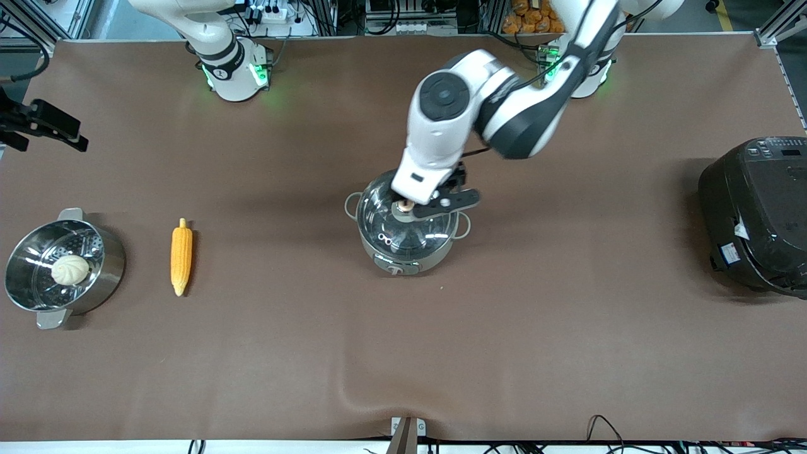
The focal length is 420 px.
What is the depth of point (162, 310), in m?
1.063
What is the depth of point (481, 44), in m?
1.337
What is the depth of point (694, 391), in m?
0.968
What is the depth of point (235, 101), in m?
1.276
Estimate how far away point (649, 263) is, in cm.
107.9
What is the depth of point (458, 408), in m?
0.966
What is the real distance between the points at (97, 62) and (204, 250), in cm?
77.9
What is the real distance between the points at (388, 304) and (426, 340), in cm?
13.1
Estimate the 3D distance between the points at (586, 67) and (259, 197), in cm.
90.2
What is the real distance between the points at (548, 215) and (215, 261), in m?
0.906
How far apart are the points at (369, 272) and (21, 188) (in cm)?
103.7
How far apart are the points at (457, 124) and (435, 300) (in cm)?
61.7
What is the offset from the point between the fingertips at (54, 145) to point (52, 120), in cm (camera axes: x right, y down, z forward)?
6.6, -1.6, -8.2
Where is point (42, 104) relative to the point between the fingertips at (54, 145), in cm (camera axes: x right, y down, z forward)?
6.5, -3.3, -9.5
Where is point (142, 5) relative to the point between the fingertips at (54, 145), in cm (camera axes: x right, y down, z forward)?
-7.1, -38.4, 32.6
